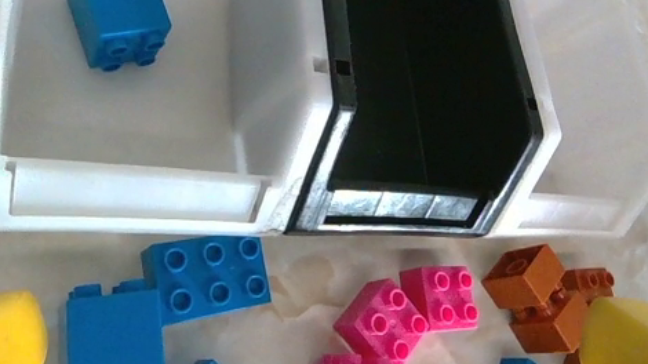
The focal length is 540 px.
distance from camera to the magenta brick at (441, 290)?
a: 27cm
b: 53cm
a
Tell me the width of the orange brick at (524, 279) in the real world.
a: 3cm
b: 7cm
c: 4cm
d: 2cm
c
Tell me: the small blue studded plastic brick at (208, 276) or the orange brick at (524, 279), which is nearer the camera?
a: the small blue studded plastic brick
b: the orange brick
a
